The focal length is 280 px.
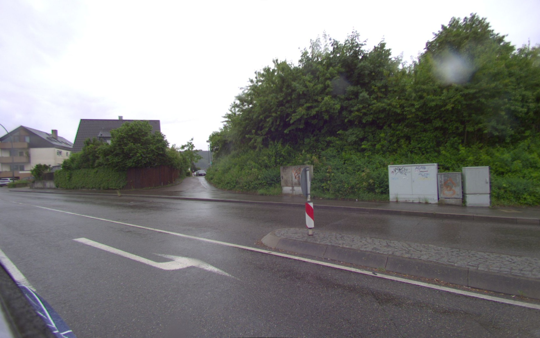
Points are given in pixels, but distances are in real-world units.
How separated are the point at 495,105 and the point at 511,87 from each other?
4.02 feet

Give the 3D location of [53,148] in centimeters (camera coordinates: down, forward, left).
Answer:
(-390, 5636, 4257)

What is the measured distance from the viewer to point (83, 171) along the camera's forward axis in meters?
25.6

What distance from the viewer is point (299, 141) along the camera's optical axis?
1786 cm

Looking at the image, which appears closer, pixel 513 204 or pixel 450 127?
pixel 513 204

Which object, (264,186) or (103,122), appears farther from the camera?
(103,122)

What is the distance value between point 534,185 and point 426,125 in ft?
16.5

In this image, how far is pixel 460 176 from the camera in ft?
34.8

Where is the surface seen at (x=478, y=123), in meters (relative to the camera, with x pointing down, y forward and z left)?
(-1.98, 12.95, -9.83)

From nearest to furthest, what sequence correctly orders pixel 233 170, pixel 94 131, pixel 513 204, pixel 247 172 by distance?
pixel 513 204
pixel 247 172
pixel 233 170
pixel 94 131

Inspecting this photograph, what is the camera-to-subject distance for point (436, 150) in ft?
47.4

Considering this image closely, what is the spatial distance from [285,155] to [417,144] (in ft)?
23.2

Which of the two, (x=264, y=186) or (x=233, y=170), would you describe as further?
(x=233, y=170)

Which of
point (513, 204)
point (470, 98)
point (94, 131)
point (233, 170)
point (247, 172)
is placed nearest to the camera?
point (513, 204)

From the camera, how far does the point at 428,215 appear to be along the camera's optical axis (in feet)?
29.7

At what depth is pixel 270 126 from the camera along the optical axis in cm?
1758

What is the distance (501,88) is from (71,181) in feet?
107

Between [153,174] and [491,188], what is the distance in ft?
71.7

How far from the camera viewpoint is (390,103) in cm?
1440

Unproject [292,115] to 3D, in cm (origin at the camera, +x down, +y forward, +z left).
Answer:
(-311, 1724, -162)

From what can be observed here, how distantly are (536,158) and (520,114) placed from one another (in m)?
2.12

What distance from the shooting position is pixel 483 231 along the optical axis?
10.3 metres

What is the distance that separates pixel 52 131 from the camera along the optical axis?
63671 millimetres
